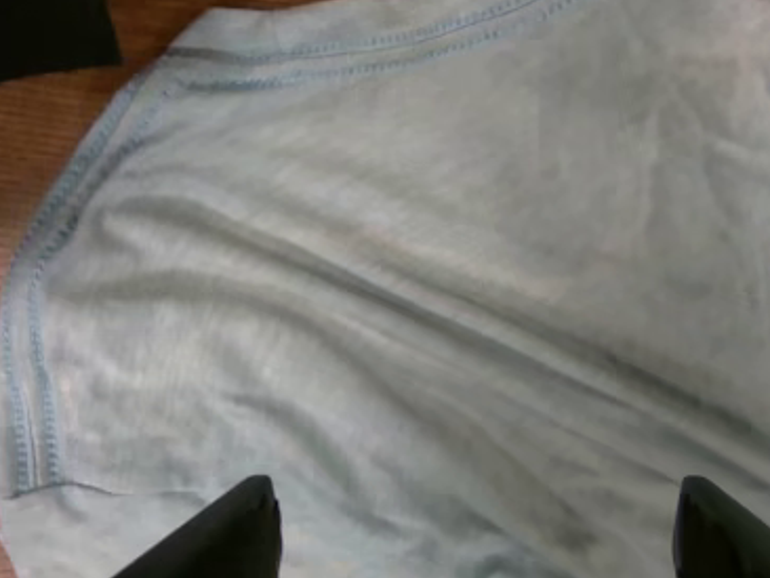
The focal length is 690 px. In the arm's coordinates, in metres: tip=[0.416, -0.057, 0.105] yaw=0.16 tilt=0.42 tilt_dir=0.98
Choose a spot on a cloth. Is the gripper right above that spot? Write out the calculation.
Cloth: at (577, 225)
Going straight down, the gripper lands at: (367, 320)
Error right in the image ≈ 0.068 m
Error up in the image ≈ 0.027 m
Image right, in the arm's axes = (cos(yaw), sin(yaw)) = (cos(0.16), sin(0.16)) = (0.987, 0.159)
Image up, in the arm's axes = (-sin(yaw), cos(yaw)) = (-0.159, 0.987)
Move = error right · image right + error up · image up = 0.068 · (0.987, 0.159) + 0.027 · (-0.159, 0.987) = (0.063, 0.037) m
Target = tip + move = (0.416, -0.057) + (0.063, 0.037) = (0.479, -0.020) m
Distance to move = √(0.063² + 0.037²) = 0.073 m
Lined up (within 0.02 m)? 0.073 ≥ 0.02, so no
